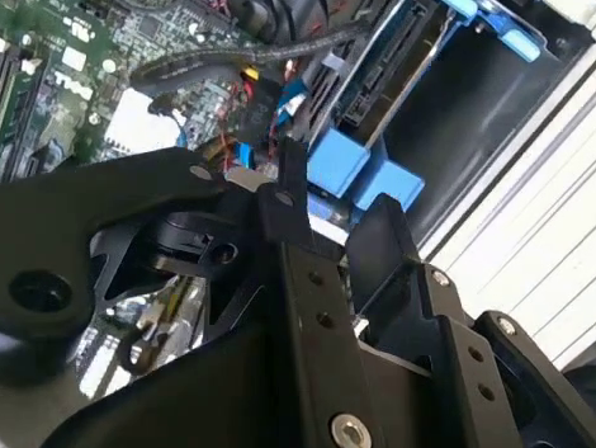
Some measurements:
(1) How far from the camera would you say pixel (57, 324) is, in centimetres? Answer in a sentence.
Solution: In camera coordinates, pixel (57, 324) has a depth of 6.7 cm.
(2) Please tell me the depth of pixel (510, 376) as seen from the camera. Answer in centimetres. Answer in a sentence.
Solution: From where the picture was taken, pixel (510, 376) is about 10.7 cm away.
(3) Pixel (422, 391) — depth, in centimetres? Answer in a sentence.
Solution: In this image, the depth of pixel (422, 391) is roughly 9.1 cm.
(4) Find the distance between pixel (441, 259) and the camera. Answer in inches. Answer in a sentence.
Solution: The range from the camera to pixel (441, 259) is 16.8 in.
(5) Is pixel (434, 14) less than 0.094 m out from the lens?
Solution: Nope
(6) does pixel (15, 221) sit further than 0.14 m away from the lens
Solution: Nope
